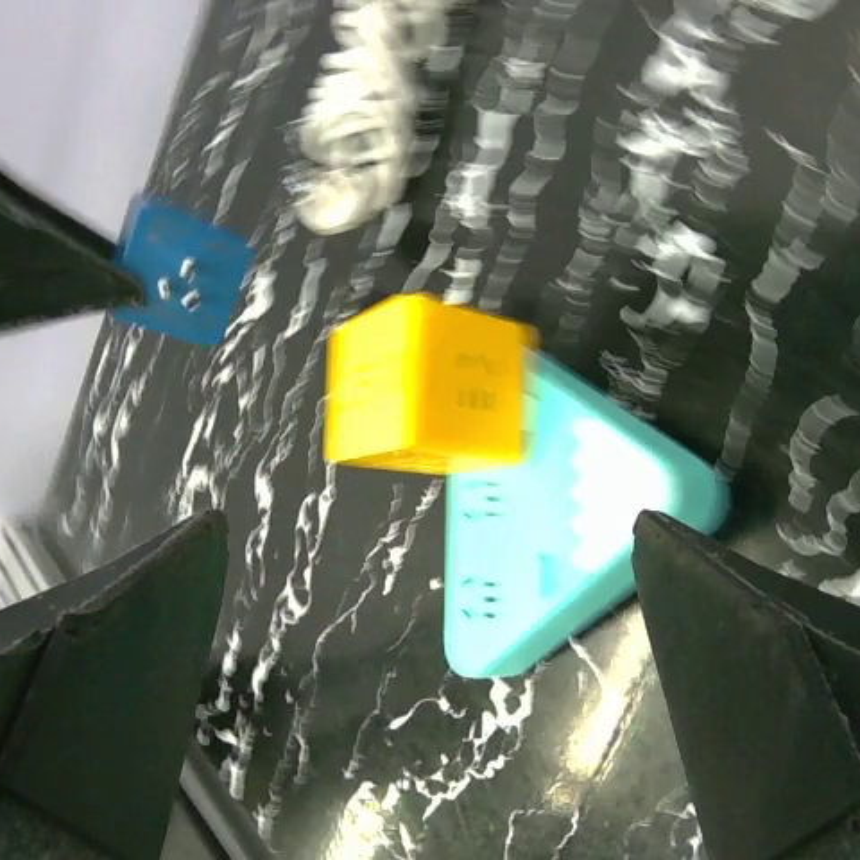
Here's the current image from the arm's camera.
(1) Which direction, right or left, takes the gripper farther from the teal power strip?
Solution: left
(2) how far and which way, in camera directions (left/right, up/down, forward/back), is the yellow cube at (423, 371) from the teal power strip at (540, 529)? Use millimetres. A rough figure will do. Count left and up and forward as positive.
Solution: 45, 60, -18
